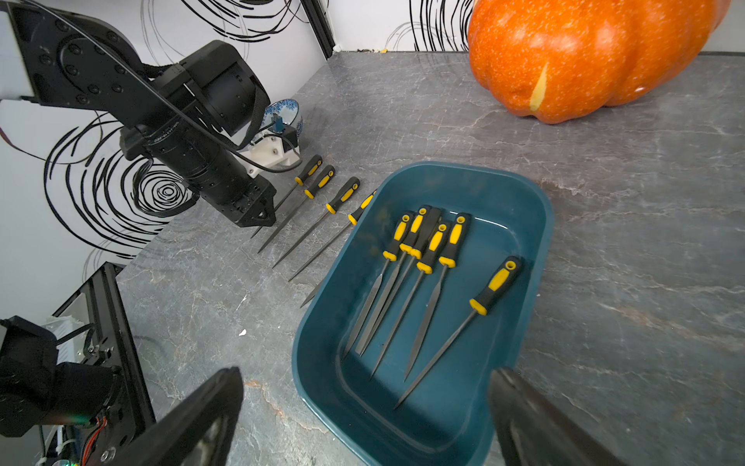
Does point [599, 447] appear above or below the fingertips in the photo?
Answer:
below
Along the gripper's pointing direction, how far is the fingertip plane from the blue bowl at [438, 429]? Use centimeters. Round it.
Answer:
6 cm
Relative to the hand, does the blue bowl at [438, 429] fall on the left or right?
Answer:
right
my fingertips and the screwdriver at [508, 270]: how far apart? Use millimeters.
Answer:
199 mm
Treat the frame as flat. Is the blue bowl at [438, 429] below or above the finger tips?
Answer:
below
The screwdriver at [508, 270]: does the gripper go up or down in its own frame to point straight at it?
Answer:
down
